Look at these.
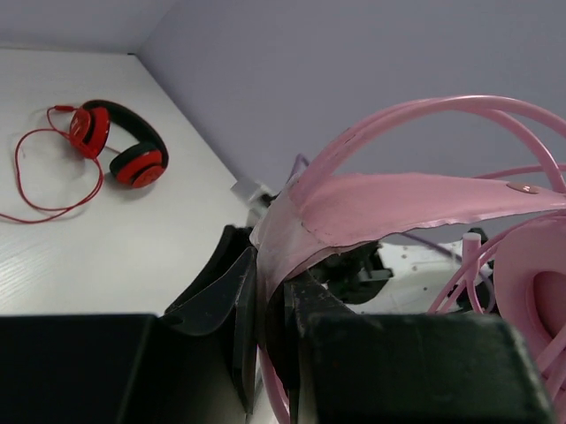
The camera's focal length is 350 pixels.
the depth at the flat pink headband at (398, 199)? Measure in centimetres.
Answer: around 12.5 centimeters
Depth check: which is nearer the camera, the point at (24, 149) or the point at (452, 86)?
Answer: the point at (24, 149)
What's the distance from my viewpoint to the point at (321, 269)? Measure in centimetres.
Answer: around 42.9 centimeters
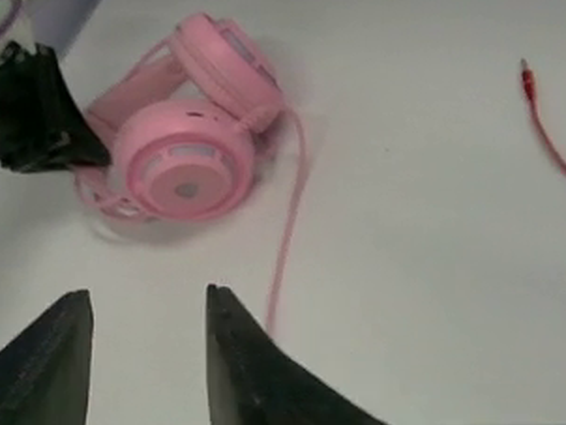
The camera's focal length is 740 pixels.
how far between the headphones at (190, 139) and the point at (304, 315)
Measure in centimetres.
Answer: around 14.4 centimeters
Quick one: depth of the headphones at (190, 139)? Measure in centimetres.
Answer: around 51.5 centimeters
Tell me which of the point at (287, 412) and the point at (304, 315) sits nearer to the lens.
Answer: the point at (287, 412)
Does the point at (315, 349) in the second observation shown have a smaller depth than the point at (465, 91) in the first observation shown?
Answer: yes
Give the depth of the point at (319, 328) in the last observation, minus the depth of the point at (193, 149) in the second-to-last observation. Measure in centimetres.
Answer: -35.7 centimeters
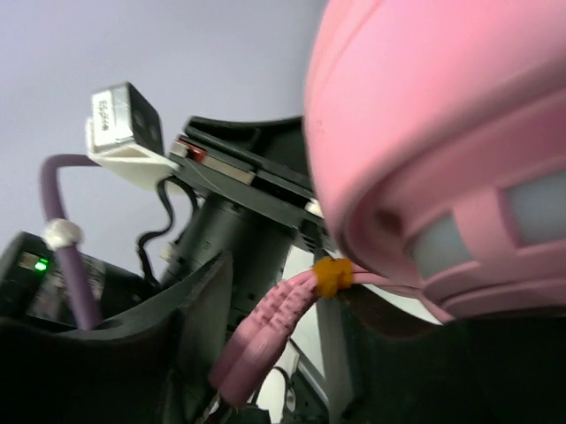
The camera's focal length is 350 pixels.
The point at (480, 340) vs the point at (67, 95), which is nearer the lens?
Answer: the point at (480, 340)
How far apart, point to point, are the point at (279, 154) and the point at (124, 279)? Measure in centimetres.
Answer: around 9.8 centimeters
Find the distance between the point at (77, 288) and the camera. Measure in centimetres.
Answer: around 12.3 centimeters
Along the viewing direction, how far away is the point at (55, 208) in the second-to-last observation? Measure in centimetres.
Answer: around 67.7 centimeters
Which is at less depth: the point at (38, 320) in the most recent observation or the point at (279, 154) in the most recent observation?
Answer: the point at (38, 320) in the most recent observation
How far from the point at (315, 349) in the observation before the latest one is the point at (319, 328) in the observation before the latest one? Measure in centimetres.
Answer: around 1.4 centimeters
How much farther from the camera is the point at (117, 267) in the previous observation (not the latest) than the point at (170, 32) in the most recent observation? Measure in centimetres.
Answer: 10.4 centimeters
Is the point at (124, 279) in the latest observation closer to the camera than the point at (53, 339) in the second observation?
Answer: no
